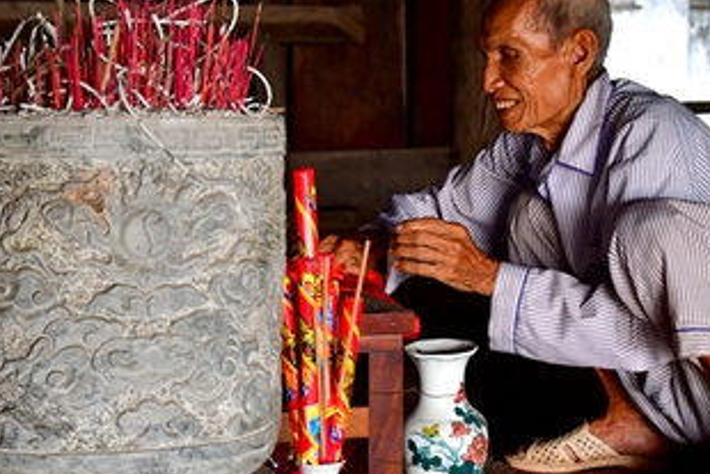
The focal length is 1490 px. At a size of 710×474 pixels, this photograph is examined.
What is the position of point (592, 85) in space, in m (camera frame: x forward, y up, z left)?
(3.02, 0.31, -0.48)

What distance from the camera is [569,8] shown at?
297 centimetres

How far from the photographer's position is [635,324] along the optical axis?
9.38 ft

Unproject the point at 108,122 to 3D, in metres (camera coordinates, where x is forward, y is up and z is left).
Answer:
(2.02, 0.16, 0.34)

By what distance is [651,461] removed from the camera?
3.12 meters

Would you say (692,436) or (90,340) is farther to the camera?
(692,436)

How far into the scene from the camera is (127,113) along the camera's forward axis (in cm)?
205

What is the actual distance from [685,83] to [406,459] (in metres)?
14.4

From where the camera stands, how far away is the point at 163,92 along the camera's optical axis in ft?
6.96

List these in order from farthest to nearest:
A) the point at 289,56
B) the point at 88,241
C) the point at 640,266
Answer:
the point at 289,56 > the point at 640,266 > the point at 88,241

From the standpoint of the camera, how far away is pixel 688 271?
8.80 ft

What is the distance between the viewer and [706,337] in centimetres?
269

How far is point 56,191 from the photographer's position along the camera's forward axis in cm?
202

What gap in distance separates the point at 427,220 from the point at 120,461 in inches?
39.3

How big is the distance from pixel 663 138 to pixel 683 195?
12 centimetres

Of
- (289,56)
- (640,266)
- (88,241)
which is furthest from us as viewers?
(289,56)

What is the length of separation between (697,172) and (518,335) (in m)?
0.47

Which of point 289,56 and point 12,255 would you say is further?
point 289,56

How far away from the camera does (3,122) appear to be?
201 cm

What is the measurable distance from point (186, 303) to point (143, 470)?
0.80ft

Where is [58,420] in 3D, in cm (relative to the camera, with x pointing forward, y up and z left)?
(205, -25, 41)

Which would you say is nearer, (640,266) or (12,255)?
(12,255)

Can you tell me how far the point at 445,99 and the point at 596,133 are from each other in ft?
7.07
